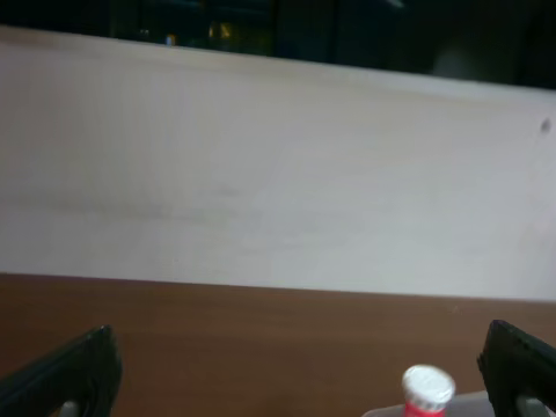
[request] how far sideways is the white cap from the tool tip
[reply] Right: 3.5 inches.
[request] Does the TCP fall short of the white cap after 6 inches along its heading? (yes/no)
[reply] No.
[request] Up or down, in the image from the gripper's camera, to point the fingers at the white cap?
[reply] Down.
